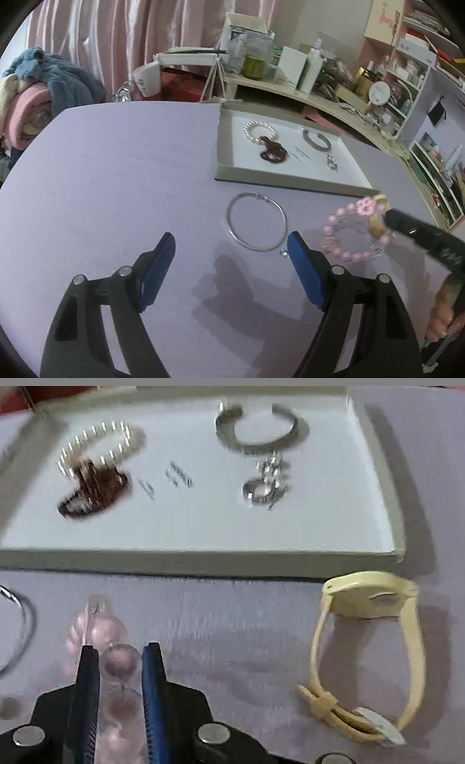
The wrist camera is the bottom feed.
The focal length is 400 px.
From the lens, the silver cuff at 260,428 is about 31.6 centimeters away.
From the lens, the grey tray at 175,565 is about 22.0 centimeters away.
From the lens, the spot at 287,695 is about 18.7 centimeters away.
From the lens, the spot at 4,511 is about 28.1 centimeters away.
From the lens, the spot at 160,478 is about 28.9 centimeters away.
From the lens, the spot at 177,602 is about 22.3 centimeters away.
